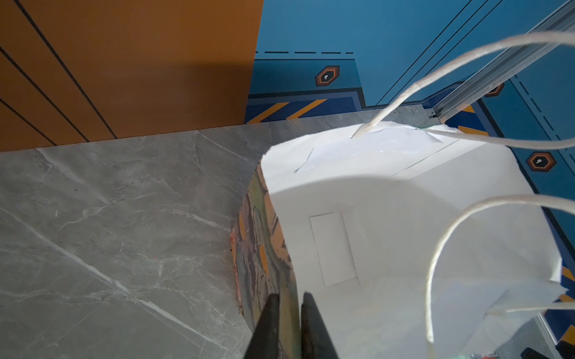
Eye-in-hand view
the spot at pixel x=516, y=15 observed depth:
15.3 in.
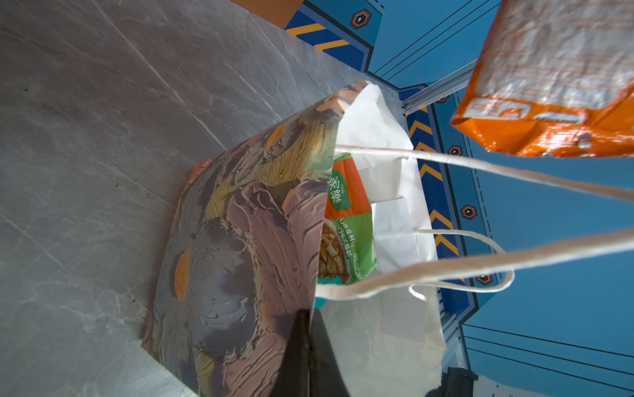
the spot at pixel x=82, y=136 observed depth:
9.9 in.
